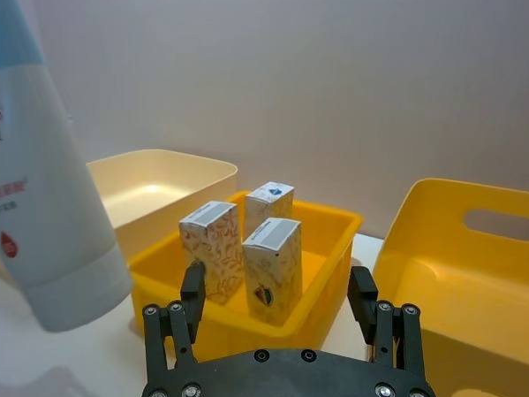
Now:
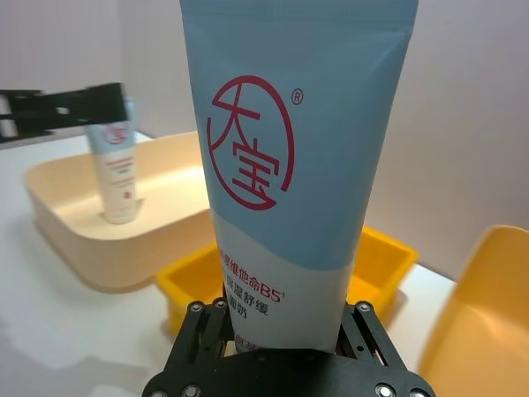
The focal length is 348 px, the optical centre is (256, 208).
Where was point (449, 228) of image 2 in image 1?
[385, 196]
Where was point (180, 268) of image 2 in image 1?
[141, 260]
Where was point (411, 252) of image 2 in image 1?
[356, 217]
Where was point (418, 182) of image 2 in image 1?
[351, 159]
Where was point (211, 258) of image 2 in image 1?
[171, 250]
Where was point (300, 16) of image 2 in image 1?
out of view
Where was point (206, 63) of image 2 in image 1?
moved
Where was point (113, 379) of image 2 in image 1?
[86, 381]
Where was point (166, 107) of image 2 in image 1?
[105, 134]
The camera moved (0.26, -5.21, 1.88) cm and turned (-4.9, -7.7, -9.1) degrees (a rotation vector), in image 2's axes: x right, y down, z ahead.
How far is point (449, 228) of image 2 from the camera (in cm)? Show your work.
Same point in image 1: (385, 196)
Lens distortion: small
Corrected for the turn = (385, 196) rotated by (4.9, 7.7, 9.1) degrees = (445, 190)
Disparity in y = 190 − 228 = -38 px
Pixels from centre = 190 − 208 = -18 px
Depth = (focal length × move down − pixels from centre × move ahead) ÷ disparity = (348 × (-5.21) − (-18) × 1.88) ÷ (-38) = (-1813.08 − (-33.84)) ÷ (-38) = -1779.24 ÷ (-38) = 46.8 cm
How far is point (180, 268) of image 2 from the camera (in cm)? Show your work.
Same point in image 1: (141, 260)
Lens distortion: small
Corrected for the turn = (141, 260) rotated by (4.9, 7.7, 9.1) degrees = (187, 214)
Disparity in y = 214 − 268 = -54 px
Pixels from centre = 214 − 208 = 6 px
Depth = (focal length × move down − pixels from centre × move ahead) ÷ disparity = (348 × (-5.21) − 6 × 1.88) ÷ (-54) = (-1813.08 − 11.28) ÷ (-54) = -1824.36 ÷ (-54) = 33.8 cm
